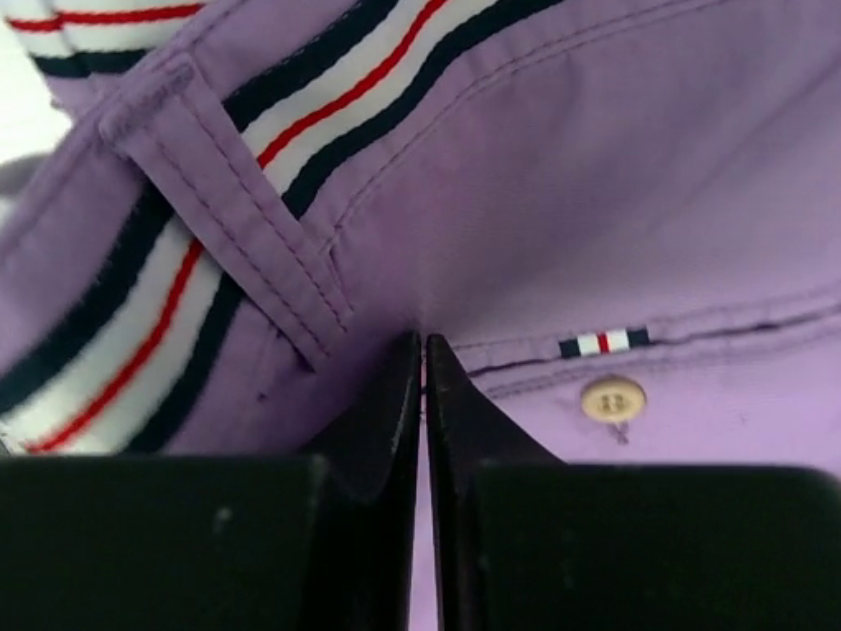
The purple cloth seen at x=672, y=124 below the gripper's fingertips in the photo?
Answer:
No
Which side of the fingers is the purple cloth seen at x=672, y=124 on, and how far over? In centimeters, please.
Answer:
5.1 centimeters to the right
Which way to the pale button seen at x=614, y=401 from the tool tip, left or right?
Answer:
Right
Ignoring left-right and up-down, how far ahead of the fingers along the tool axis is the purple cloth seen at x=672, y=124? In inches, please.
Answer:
~1.0 inches
